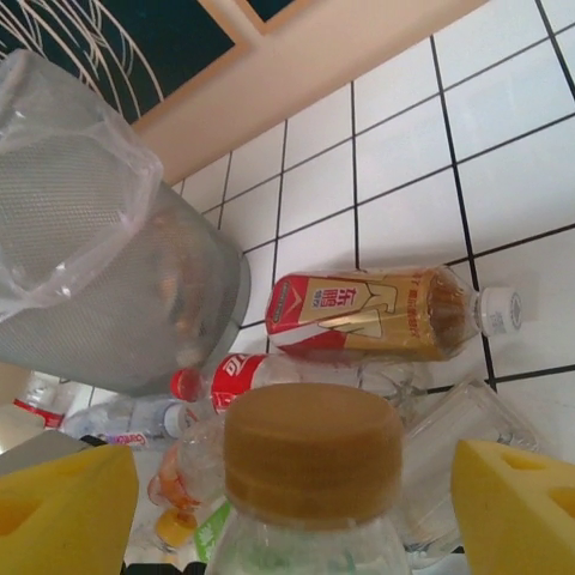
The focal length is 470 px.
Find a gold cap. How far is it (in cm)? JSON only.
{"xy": [313, 452], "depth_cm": 8.2}
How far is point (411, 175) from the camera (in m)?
0.44
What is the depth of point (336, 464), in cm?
8.2
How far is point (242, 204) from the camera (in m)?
0.60
